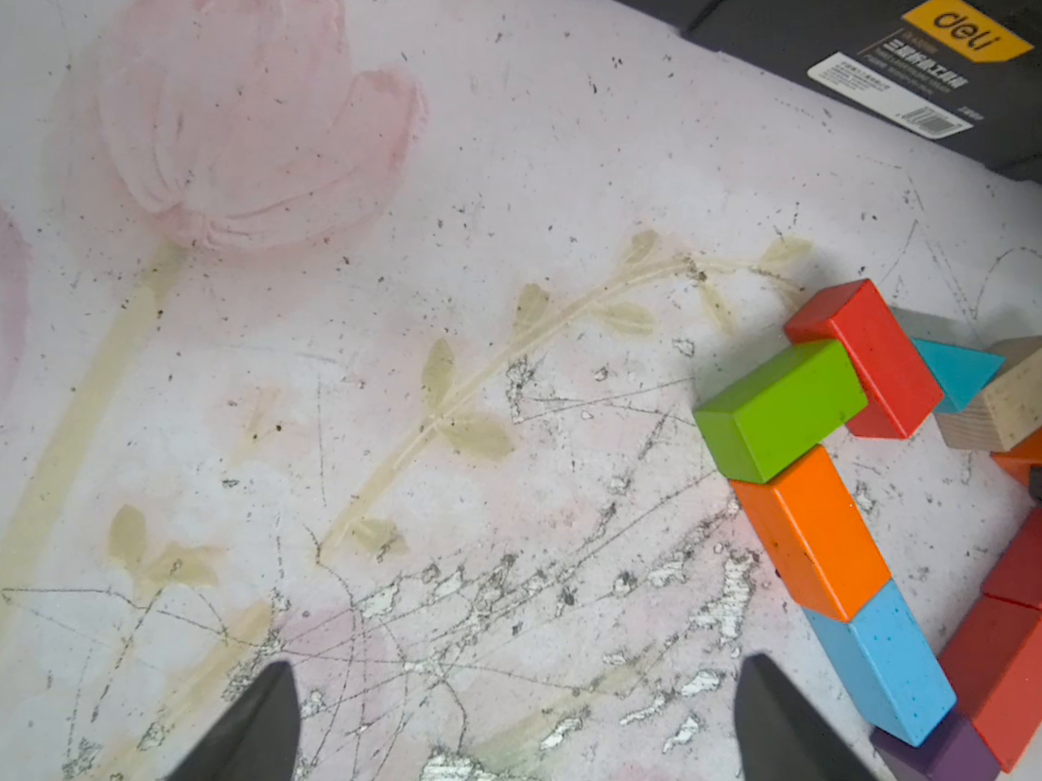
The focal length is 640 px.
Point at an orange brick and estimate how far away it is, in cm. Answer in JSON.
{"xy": [806, 517], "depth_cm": 24.9}
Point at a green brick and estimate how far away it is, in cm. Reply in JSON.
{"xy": [768, 418], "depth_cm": 24.9}
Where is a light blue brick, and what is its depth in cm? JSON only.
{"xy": [881, 654], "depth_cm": 25.3}
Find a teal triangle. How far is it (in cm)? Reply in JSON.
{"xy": [963, 367], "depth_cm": 28.0}
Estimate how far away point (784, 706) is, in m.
0.081
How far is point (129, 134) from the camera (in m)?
0.221
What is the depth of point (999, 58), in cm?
25.0
